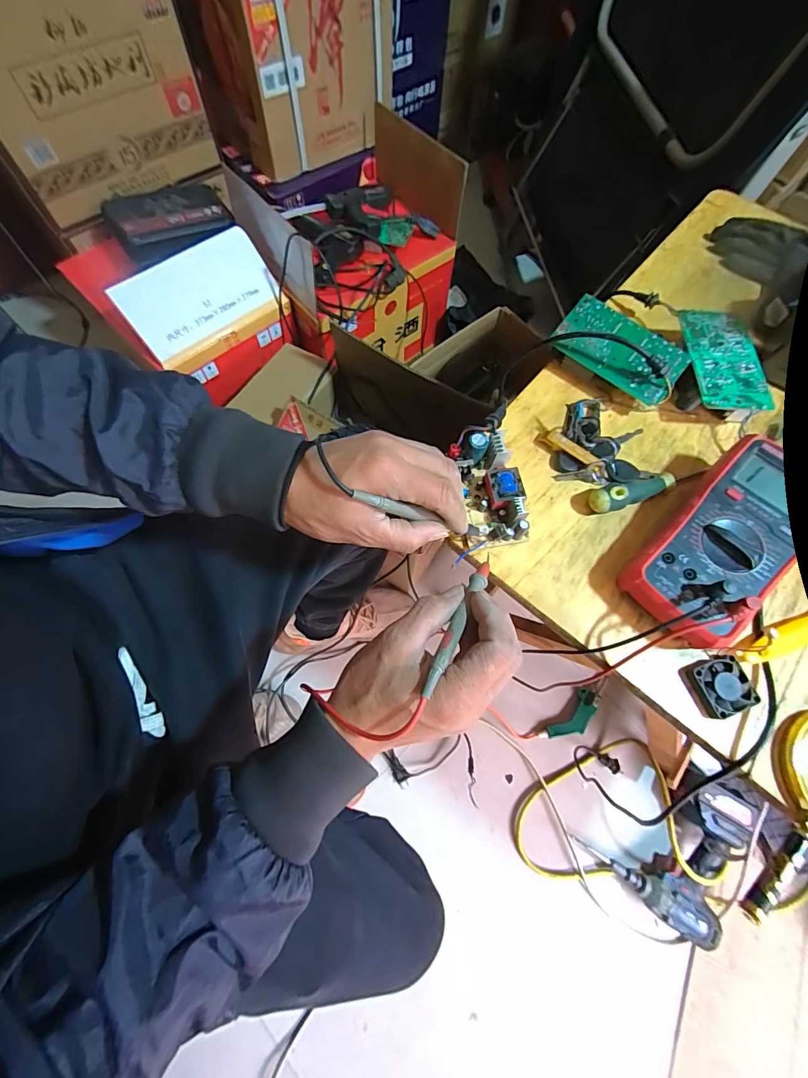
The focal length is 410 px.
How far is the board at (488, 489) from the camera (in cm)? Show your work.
Opposite edges: (480, 427), (497, 546)
Real size ≈ 10.6 cm
Size in pixels = √((497 - 480)² + (546 - 427)²) = 120 px
Distance = focal length × real size / size in pixels = 410 × 10.6 / 120 = 36.2 cm
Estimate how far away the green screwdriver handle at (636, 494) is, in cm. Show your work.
Opposite edges: (586, 503), (675, 483)
Real size ≈ 8.3 cm
Size in pixels = √((675 - 586)² + (503 - 483)²) = 91 px
Distance = focal length × real size / size in pixels = 410 × 8.3 / 91 = 37.4 cm
